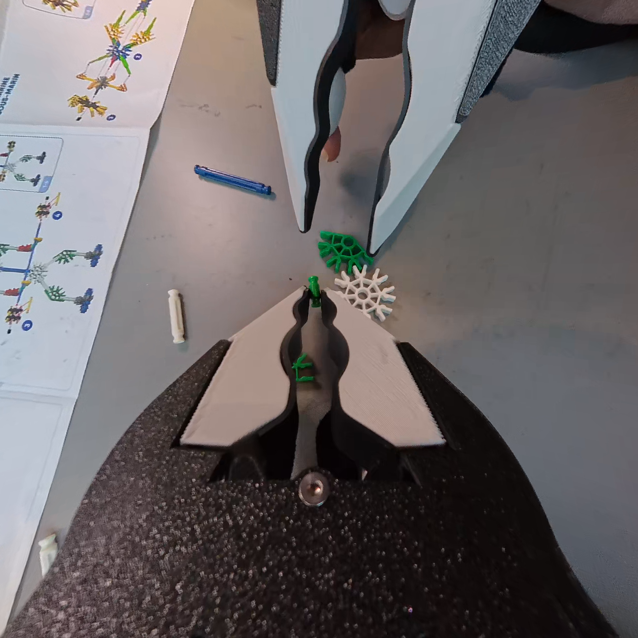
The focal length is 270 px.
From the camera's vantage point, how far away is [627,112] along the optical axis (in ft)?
0.609

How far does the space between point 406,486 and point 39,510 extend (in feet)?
0.665

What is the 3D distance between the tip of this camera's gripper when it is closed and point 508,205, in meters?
0.138

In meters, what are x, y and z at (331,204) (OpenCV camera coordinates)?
(0.008, -0.077, 0.180)

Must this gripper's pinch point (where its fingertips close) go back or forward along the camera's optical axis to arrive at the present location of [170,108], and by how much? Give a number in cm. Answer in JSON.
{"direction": "forward", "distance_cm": 5.0}

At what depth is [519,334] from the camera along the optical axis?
156 mm

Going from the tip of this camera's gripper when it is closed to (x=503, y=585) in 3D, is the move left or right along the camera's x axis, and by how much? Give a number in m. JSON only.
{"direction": "right", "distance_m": 0.028}

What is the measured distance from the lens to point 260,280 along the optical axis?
170 millimetres

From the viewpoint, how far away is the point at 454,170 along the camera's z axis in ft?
0.595

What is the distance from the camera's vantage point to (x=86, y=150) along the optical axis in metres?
0.195

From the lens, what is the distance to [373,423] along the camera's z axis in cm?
6.9

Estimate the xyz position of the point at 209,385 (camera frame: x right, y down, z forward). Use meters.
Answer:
(-0.032, 0.020, 0.079)

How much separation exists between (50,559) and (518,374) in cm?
26.4

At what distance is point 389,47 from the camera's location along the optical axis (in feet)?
0.470

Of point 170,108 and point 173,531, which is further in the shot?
point 170,108

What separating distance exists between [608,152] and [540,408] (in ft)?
0.589

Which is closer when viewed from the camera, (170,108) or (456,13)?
(456,13)

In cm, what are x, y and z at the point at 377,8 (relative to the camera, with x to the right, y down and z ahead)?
(2.7, -14.5, 12.5)

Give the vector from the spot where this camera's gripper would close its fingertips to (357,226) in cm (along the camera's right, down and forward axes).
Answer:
(2.5, -4.6, 2.3)

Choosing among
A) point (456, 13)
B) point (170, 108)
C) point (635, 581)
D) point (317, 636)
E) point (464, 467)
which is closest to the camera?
point (317, 636)

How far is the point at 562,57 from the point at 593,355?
0.724 feet

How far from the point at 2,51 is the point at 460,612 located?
41.9 cm

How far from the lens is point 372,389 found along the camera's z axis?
0.079 m

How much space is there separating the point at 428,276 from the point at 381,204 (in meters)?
0.063

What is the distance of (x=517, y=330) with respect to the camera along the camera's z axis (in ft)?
0.513

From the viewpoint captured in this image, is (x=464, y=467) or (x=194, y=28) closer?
(x=464, y=467)

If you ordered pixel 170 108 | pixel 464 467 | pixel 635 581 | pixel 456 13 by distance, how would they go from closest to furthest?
pixel 464 467
pixel 456 13
pixel 635 581
pixel 170 108
